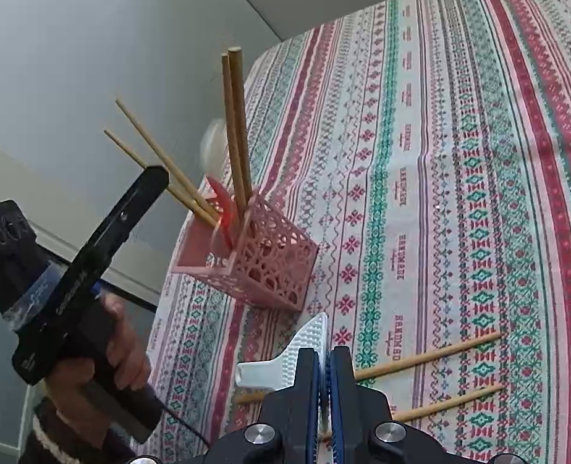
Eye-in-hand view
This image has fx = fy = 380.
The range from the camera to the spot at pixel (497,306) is 24 centimetres.
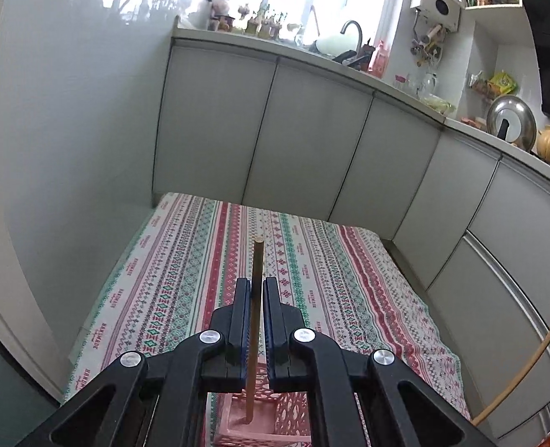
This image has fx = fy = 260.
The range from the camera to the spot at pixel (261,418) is 23 centimetres.
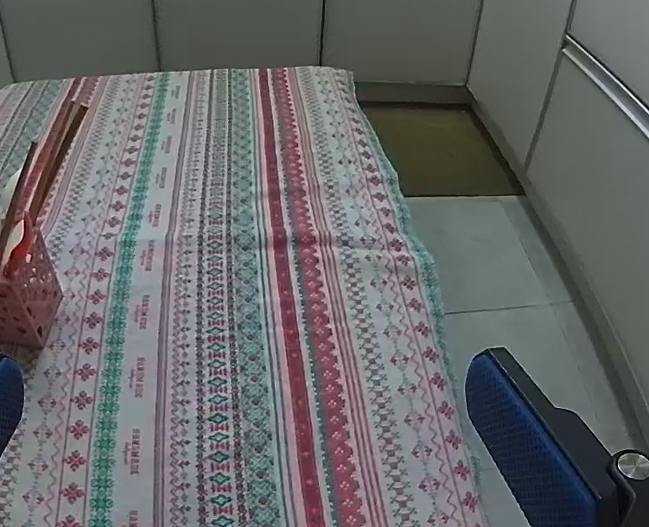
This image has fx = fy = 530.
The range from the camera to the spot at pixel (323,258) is 56 centimetres.
